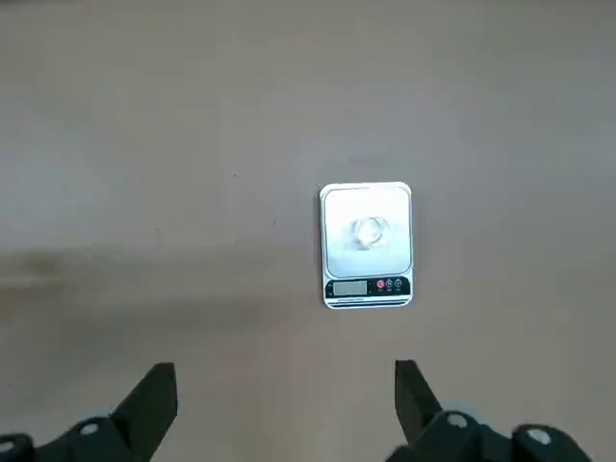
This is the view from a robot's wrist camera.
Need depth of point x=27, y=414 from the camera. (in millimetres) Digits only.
623
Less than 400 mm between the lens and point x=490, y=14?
No
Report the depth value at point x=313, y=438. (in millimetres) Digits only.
643
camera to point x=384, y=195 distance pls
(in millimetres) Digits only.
588
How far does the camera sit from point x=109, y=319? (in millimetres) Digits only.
618
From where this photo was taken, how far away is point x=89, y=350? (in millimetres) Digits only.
621
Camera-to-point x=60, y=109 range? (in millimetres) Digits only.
592
